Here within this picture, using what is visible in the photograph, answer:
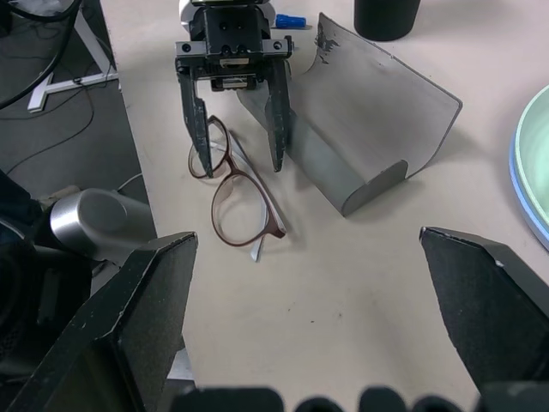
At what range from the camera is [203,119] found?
227mm

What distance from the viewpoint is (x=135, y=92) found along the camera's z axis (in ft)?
1.119

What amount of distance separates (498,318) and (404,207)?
0.171 metres

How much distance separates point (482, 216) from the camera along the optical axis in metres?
0.220

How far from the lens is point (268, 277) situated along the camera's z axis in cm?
22.1

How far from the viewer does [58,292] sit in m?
0.323

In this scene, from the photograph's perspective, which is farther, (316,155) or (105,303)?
(316,155)

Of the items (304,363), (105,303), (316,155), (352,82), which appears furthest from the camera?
(352,82)

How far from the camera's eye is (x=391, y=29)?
31.4 cm

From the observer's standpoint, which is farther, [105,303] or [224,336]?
[224,336]

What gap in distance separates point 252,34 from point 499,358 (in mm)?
216

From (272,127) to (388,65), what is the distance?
95 millimetres

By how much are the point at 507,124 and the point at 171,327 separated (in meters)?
0.285

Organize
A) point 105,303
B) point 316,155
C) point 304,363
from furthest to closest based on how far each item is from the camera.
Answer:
point 316,155, point 304,363, point 105,303

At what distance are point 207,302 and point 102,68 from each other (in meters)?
1.627

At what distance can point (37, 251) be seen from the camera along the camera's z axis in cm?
32.0

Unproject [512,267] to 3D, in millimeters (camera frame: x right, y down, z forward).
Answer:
(50, 12, 69)

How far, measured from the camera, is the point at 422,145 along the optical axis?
0.814 feet

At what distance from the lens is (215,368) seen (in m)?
0.198

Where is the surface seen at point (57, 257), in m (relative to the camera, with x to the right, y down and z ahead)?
(-0.214, 0.049, 0.338)

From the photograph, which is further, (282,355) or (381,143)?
(381,143)

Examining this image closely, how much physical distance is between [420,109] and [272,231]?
0.135 metres

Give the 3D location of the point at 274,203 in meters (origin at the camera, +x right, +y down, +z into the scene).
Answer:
(0.004, -0.003, 0.249)
